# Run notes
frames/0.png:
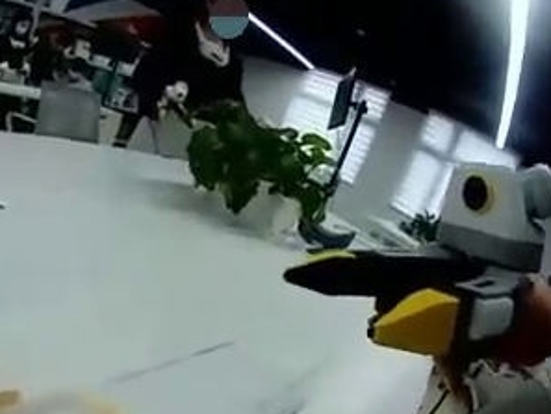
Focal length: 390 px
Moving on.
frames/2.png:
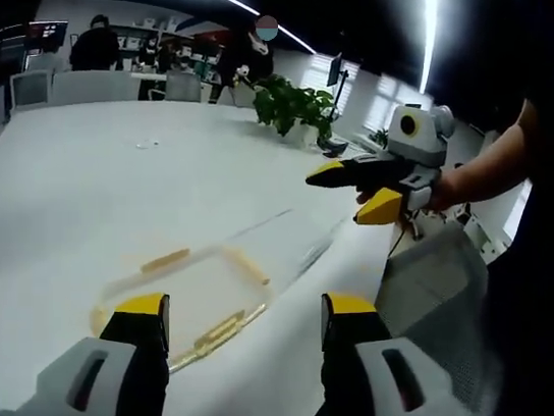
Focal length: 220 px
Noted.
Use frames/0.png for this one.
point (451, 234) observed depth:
0.27m
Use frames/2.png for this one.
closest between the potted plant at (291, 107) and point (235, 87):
the potted plant at (291, 107)
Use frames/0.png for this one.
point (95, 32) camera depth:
4.49m
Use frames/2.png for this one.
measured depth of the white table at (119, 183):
0.30m
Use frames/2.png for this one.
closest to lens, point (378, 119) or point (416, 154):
point (416, 154)
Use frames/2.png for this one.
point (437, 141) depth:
0.19m
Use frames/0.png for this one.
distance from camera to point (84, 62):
4.51m
